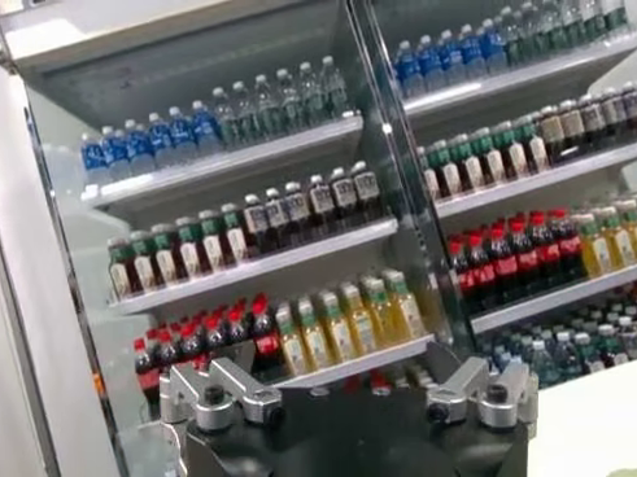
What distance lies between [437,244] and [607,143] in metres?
0.722

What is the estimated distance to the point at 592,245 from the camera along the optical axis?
1.312 m

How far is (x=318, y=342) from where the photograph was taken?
125.7 centimetres

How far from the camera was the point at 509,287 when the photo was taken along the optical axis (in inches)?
51.44

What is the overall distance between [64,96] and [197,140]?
41.3 centimetres

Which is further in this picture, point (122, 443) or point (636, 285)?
point (636, 285)

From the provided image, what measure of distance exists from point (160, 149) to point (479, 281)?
108.3 cm

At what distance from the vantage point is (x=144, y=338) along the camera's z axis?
1.309 meters

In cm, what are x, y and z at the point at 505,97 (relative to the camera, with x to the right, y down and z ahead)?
(66.0, -49.6, 151.6)

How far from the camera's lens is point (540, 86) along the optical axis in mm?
1487

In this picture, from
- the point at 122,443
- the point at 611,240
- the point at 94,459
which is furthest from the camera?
the point at 94,459

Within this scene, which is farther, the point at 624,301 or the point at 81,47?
the point at 624,301

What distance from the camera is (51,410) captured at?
181.2cm

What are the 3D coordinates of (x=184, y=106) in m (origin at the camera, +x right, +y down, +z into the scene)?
(-0.472, -0.464, 1.513)

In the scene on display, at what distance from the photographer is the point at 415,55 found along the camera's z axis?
1.386 metres

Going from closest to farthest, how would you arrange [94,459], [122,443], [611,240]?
[122,443] → [611,240] → [94,459]

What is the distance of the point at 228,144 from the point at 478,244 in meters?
0.849

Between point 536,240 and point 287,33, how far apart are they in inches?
39.53

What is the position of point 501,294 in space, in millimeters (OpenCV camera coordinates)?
(559, 172, 1305)

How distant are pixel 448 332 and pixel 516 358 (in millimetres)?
290

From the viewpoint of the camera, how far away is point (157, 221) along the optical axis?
159.1 cm

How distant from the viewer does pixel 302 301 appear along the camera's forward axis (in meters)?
1.359

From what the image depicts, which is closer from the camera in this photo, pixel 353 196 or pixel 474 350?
pixel 474 350
